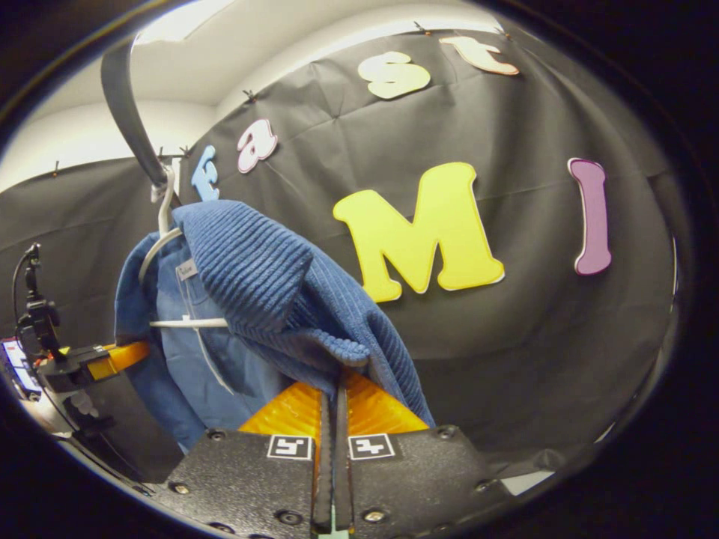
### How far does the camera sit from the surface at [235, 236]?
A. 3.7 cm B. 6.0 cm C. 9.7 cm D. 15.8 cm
C

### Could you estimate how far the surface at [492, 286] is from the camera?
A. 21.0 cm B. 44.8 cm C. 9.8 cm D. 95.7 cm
B

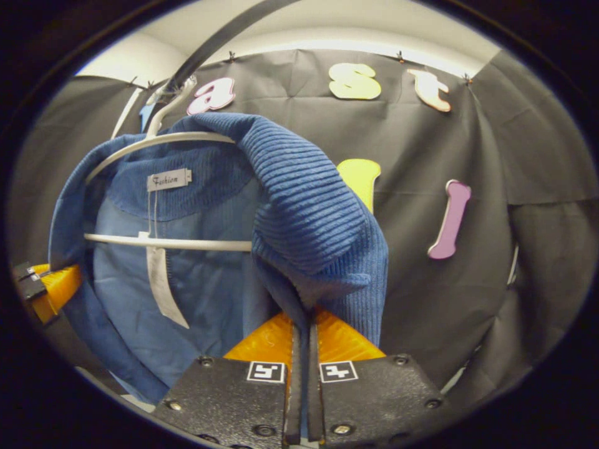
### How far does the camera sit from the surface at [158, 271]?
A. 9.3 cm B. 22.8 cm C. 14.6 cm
C

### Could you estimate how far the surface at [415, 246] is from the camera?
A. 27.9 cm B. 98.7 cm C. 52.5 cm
C

